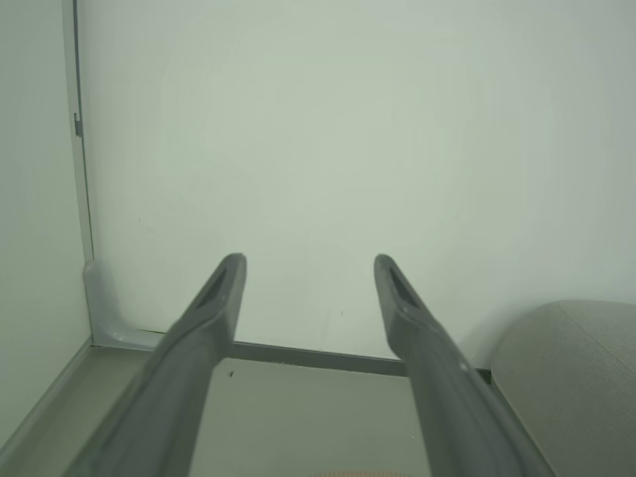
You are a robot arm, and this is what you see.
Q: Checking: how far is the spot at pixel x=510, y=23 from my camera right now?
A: I'd say 0.493 metres.
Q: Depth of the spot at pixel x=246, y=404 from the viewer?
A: 0.651 metres, roughly.
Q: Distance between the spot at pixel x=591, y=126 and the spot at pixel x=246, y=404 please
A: My estimate is 0.831 metres.
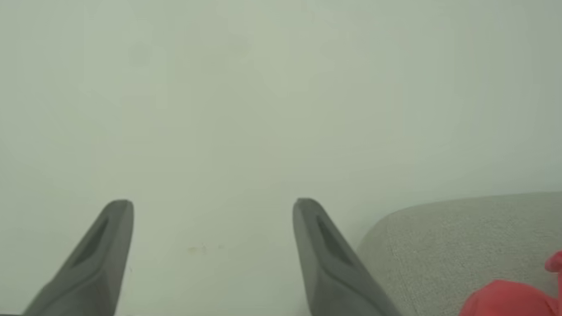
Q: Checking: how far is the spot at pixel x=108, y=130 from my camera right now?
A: I'd say 0.576 metres.
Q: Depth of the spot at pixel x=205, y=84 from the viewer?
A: 0.546 metres, roughly.
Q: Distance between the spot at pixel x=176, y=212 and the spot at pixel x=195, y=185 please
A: My estimate is 0.060 metres.
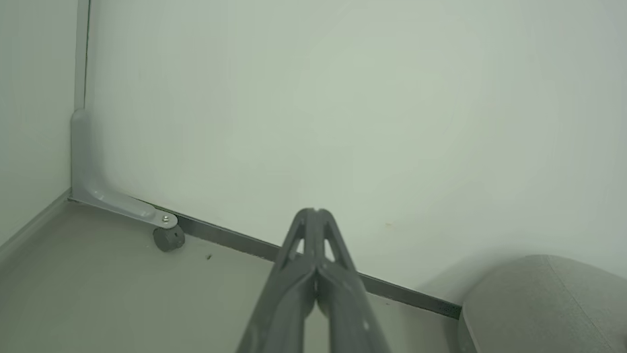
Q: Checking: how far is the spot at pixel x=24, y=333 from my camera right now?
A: I'd say 0.467 metres.
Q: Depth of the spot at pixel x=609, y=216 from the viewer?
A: 0.672 metres, roughly.
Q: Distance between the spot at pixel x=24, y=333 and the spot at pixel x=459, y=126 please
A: My estimate is 0.797 metres.
